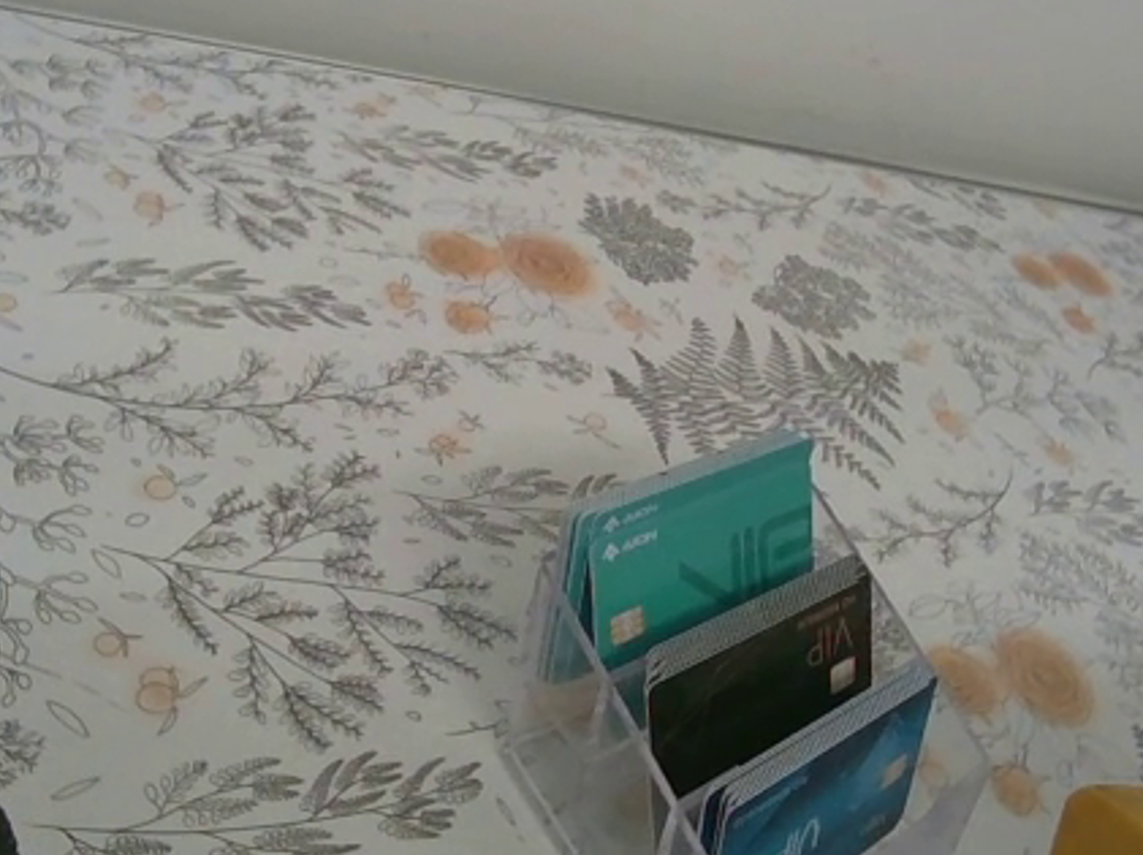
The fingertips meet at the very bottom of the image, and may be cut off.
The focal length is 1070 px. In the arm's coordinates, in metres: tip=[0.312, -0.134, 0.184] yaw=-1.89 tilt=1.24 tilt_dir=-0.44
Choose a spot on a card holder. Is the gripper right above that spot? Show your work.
Card holder: at (576, 753)
Spot straight below the gripper: below the image
Offset right in the image ≈ 0.063 m
Offset up in the image ≈ 0.094 m
Image right, in the arm's axes = (cos(yaw), sin(yaw)) = (cos(-1.89), sin(-1.89)) = (-0.314, -0.949)
Image up, in the arm's axes = (-sin(yaw), cos(yaw)) = (0.949, -0.314)
Move = offset right × image right + offset up × image up = 0.063 × (-0.314, -0.949) + 0.094 × (0.949, -0.314) = (0.069, -0.089) m
Goal = tip + move = (0.312, -0.134) + (0.069, -0.089) = (0.381, -0.223) m
Length of the move = √(0.069² + (-0.089)²) = 0.113 m
Lined up (within 0.02 m)? 0.113 ≥ 0.02, so no
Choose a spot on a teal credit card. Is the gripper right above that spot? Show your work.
Teal credit card: at (709, 544)
Spot straight below the gripper: below the image
Offset right in the image ≈ 0.090 m
Offset up in the image ≈ 0.144 m
Image right, in the arm's axes = (cos(yaw), sin(yaw)) = (cos(-1.89), sin(-1.89)) = (-0.314, -0.949)
Image up, in the arm's axes = (-sin(yaw), cos(yaw)) = (0.949, -0.314)
Move = offset right × image right + offset up × image up = 0.090 × (-0.314, -0.949) + 0.144 × (0.949, -0.314) = (0.108, -0.131) m
Goal = tip + move = (0.312, -0.134) + (0.108, -0.131) = (0.420, -0.265) m
Length of the move = √(0.108² + (-0.131)²) = 0.170 m
Lined up (within 0.02 m)? 0.170 ≥ 0.02, so no
